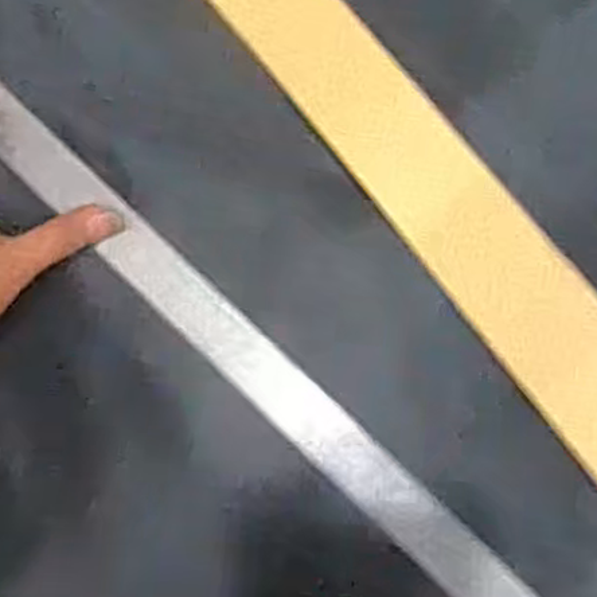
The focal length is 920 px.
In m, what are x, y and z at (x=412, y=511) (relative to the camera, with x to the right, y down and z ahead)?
(0.062, 0.113, 0.508)

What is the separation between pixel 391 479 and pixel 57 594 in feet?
0.606

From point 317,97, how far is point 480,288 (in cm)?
14.0

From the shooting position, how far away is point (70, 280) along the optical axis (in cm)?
53.0

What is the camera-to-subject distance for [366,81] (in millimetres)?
503

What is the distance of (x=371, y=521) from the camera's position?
1.676 ft

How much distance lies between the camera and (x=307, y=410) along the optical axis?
20.51 inches

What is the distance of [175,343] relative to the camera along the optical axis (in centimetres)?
53.4

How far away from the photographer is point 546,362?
49.3cm

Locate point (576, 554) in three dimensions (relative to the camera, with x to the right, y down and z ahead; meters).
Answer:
(0.151, 0.137, 0.506)

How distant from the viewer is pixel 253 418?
527mm

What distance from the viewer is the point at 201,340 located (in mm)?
531

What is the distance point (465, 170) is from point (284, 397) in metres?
0.161

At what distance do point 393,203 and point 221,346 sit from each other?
125mm

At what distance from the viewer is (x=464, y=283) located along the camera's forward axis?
50.1 centimetres

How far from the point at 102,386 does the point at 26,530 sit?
0.082 metres

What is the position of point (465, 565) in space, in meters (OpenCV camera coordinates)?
(0.089, 0.140, 0.502)

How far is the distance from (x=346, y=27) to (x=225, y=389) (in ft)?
0.701
